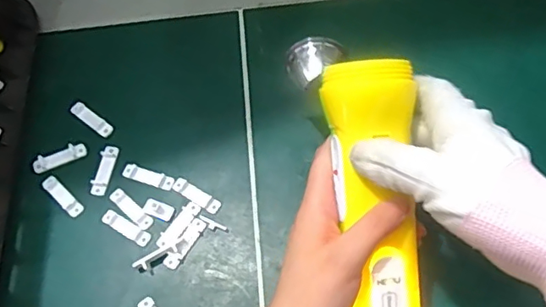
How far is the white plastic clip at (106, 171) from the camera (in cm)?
37.4
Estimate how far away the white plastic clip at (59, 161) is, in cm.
37.8
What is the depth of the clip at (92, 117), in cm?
38.8
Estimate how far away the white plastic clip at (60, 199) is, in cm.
36.8
